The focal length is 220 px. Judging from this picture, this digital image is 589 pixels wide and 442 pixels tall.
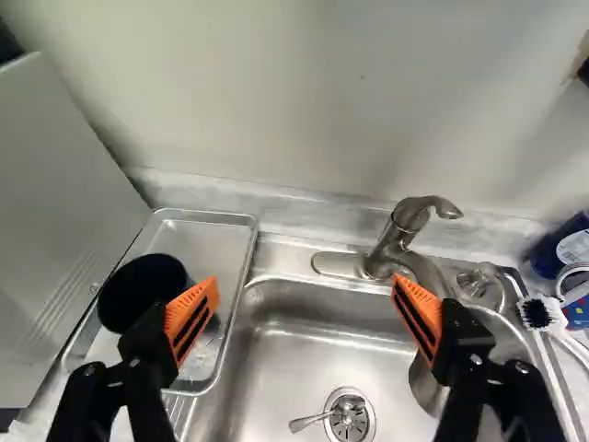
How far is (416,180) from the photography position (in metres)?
0.40

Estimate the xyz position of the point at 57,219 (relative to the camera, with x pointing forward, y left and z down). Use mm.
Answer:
(288, 330, -14)

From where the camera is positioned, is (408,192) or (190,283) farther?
(408,192)

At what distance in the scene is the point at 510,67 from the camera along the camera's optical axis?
0.25 metres

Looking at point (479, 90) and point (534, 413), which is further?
point (479, 90)

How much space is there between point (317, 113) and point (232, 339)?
1.221 feet

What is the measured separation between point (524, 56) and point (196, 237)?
0.58 meters

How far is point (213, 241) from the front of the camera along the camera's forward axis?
469 millimetres

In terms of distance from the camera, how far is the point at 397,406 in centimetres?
48.3

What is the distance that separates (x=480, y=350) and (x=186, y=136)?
464 millimetres

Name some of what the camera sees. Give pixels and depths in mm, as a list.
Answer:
- tall black cup (143,293): 272 mm
- small metal spoon (308,423): 459 mm
- shallow silver metal tray (241,277): 404 mm

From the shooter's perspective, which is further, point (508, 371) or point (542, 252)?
point (542, 252)

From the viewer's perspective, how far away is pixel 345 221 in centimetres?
46.5

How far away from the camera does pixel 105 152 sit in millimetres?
343

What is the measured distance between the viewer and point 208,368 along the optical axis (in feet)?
1.06

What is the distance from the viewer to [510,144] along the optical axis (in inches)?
12.74

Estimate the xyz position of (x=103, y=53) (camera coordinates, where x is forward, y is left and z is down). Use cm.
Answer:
(29.5, 27.9, -24.5)

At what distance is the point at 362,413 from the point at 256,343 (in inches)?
10.81
